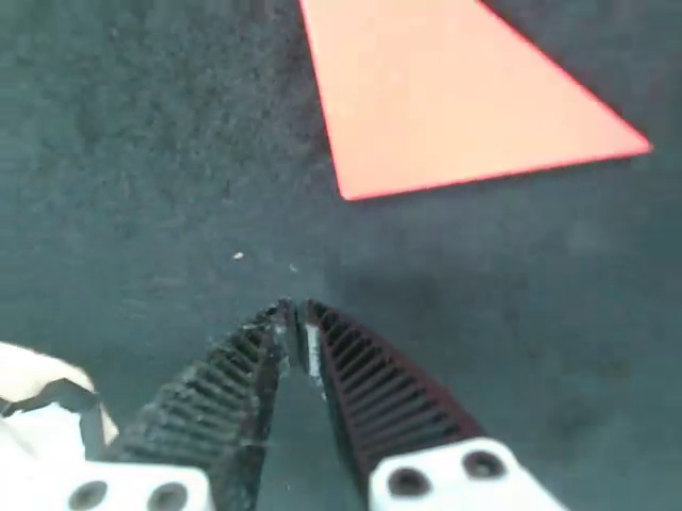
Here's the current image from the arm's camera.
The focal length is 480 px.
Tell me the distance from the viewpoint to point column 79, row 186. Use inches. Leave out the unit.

5.1

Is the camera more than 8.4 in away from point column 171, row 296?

No

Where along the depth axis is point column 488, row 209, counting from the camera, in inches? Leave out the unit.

5.1

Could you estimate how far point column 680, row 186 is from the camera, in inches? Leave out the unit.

4.9

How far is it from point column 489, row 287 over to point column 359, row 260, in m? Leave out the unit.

0.039

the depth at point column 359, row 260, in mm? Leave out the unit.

138

